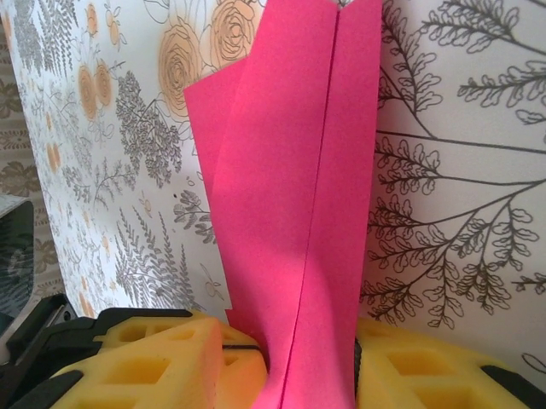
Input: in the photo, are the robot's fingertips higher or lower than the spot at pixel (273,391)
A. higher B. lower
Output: A. higher
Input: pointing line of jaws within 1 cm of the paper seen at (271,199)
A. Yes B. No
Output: B. No
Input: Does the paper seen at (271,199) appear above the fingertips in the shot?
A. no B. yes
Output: B. yes
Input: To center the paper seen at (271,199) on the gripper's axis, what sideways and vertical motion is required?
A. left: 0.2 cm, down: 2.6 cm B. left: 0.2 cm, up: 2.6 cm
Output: B. left: 0.2 cm, up: 2.6 cm
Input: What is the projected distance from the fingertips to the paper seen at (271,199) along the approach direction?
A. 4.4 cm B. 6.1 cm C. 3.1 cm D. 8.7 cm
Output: C. 3.1 cm
